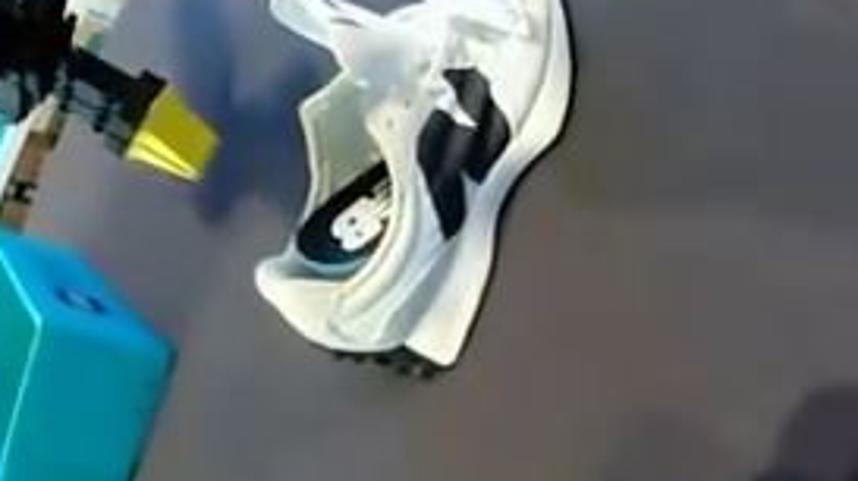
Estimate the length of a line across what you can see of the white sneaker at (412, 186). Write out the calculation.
True size ≈ 21.9 cm
Opposite edges: (403, 362), (423, 1)
Size in the image = sqrt((423 - 403)^2 + (362 - 1)^2) = 362 px
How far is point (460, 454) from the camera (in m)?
0.380
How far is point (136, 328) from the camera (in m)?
0.621
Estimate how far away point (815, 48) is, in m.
0.298
